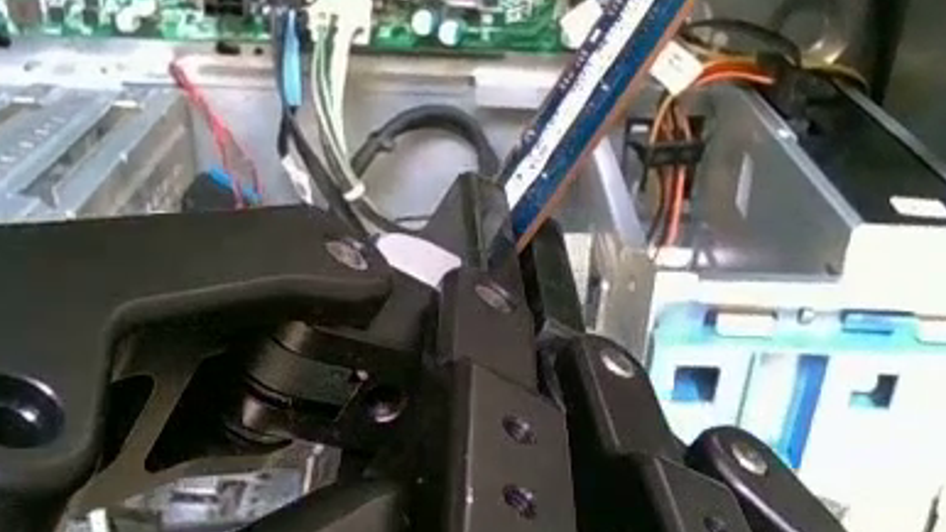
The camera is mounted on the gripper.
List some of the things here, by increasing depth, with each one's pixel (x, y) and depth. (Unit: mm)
black cable: [775, 42], 308 mm
black cable: [290, 128], 321 mm
red cable: [675, 192], 353 mm
black cable: [457, 121], 365 mm

